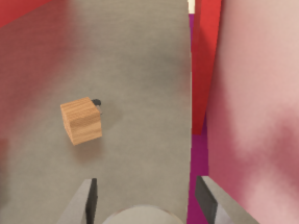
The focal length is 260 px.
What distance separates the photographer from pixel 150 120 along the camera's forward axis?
434 millimetres

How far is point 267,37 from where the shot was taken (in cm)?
67.7

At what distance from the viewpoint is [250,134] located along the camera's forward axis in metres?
0.786

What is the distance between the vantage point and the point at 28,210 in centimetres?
27.7

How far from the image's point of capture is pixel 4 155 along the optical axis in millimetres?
346

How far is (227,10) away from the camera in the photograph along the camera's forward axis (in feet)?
4.276

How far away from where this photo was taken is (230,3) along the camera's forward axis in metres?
1.215

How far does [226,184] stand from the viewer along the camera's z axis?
100.9 centimetres

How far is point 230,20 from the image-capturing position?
47.95 inches
